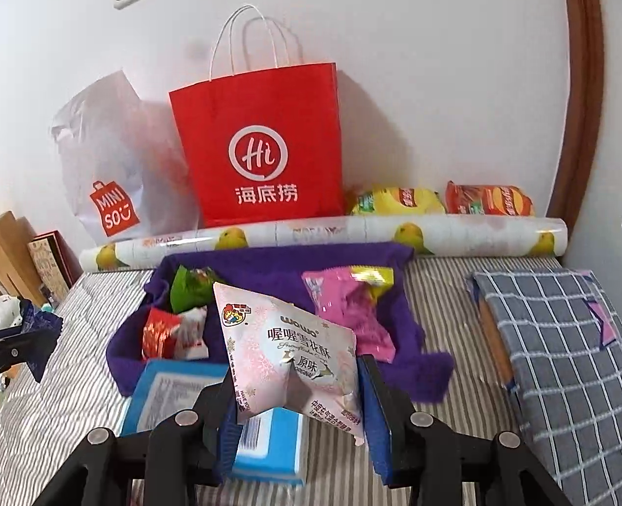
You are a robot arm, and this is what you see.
Q1. Verify: the spot at pixel 522,403 has smaller depth from the camera than the spot at pixel 463,289. (yes/no)
A1. yes

Q2. Please tell me the depth of the spot at pixel 271,262 as seen from the camera. Roughly is fine. Answer in a sentence.
A2. From the viewpoint of this photo, the spot at pixel 271,262 is 42 cm away.

Q3. Give the depth of the spot at pixel 196,306 relative to the camera. Roughly is fine. Answer in a sentence.
A3. The spot at pixel 196,306 has a depth from the camera of 36 cm.

